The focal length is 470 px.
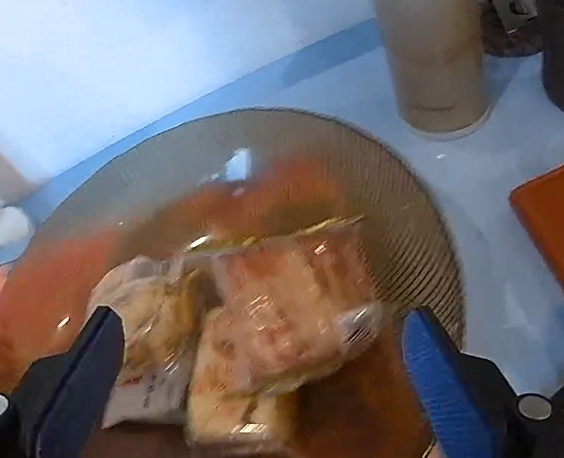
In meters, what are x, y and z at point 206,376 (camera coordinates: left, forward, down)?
(0.038, 0.230, 0.076)

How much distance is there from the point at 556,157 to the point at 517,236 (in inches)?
2.80

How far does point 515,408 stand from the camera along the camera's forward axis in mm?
72

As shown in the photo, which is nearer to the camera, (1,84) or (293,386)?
(293,386)

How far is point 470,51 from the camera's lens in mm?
270

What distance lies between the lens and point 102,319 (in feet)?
0.323

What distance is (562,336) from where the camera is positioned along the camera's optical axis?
21.4 centimetres

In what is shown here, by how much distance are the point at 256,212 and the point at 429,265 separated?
12.3 cm

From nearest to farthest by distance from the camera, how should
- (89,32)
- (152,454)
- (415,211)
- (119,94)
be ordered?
1. (415,211)
2. (152,454)
3. (89,32)
4. (119,94)

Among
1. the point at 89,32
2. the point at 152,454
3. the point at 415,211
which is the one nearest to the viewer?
the point at 415,211

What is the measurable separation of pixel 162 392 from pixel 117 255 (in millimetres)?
105

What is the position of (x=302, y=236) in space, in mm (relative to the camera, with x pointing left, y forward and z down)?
(-10, 228, 4)

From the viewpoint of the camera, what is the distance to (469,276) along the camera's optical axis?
0.840 ft

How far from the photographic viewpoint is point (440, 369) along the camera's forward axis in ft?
0.297

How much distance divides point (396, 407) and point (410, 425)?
0.012 metres

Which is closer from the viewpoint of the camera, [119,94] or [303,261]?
[303,261]

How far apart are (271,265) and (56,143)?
0.350m

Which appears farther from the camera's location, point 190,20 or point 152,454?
point 190,20

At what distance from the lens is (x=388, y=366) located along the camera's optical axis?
226 mm

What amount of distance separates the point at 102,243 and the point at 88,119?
20.4 centimetres

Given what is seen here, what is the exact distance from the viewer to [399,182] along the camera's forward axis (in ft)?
0.703

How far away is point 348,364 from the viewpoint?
0.234m

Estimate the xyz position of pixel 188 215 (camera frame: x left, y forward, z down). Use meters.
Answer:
(0.060, 0.300, -0.008)
